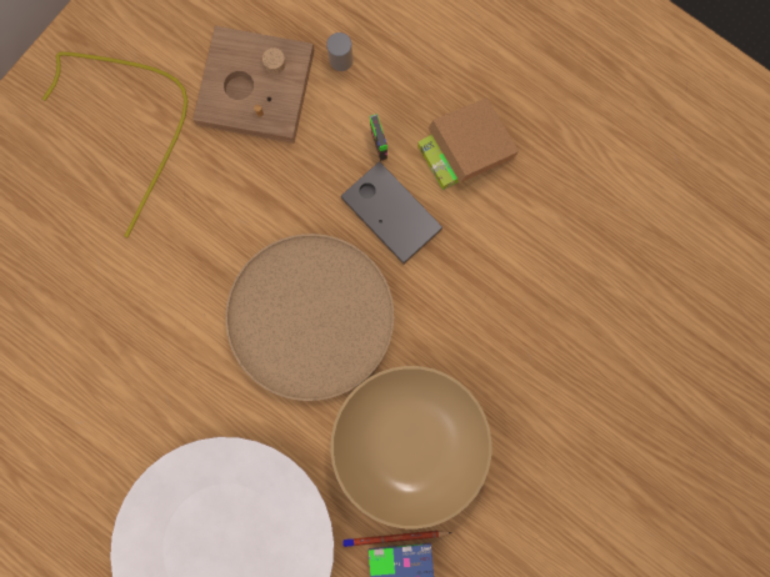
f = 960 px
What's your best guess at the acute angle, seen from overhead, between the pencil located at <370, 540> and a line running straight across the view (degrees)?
5
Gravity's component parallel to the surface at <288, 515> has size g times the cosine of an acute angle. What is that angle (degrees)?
71
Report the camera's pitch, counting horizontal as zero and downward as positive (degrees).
81
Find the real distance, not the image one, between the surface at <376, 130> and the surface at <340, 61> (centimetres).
10
